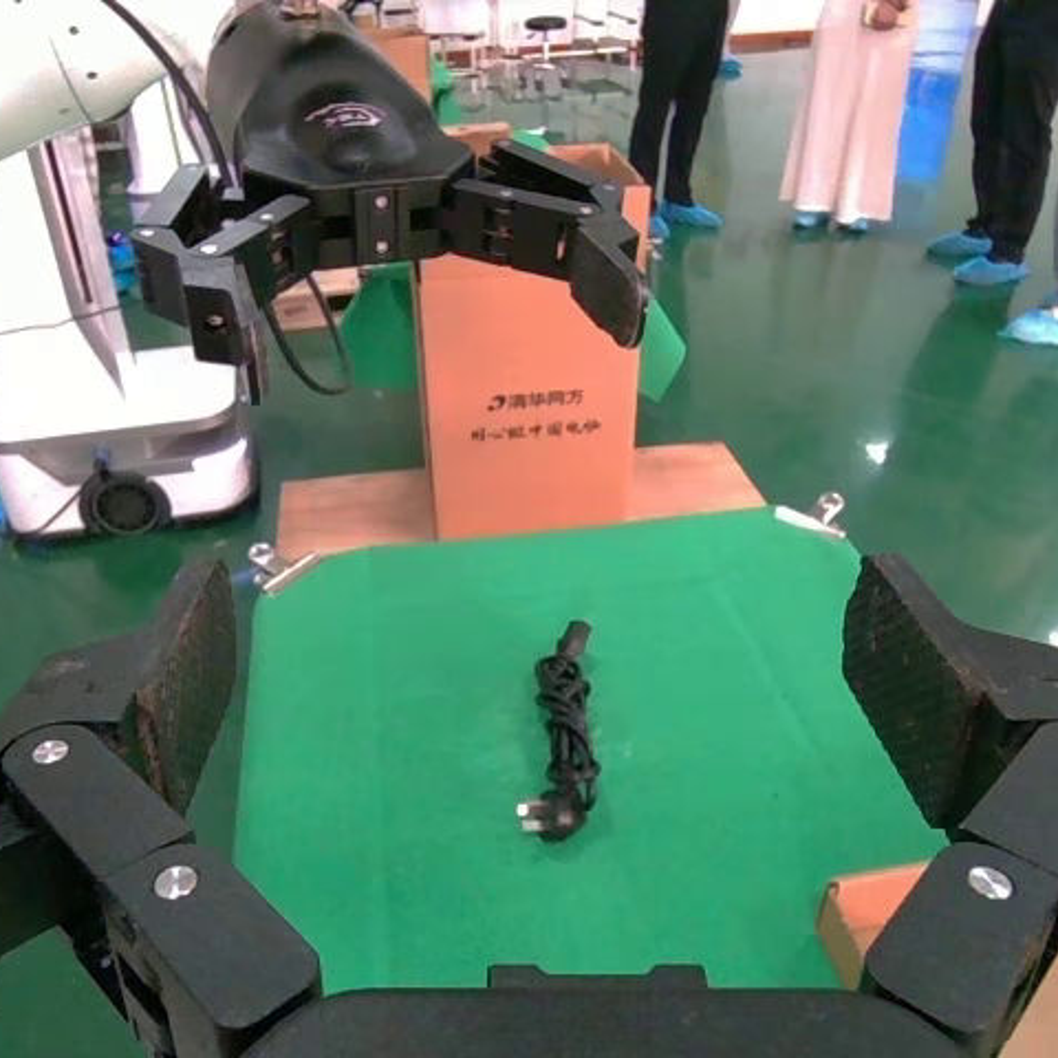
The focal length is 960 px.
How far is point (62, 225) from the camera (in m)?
2.046
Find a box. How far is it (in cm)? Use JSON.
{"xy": [527, 375], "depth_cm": 189.9}
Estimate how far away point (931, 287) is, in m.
3.474
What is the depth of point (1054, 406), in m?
2.714
